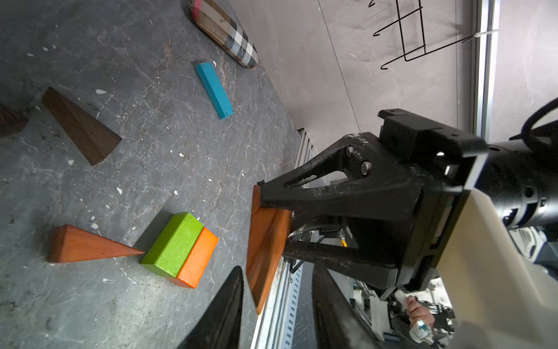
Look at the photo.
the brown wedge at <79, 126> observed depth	0.168 m
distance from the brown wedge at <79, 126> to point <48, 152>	0.034 m
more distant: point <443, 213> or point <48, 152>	point <48, 152>
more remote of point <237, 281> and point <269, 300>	point <269, 300>
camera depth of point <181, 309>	0.234 m
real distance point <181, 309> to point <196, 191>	0.137 m
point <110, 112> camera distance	0.212 m
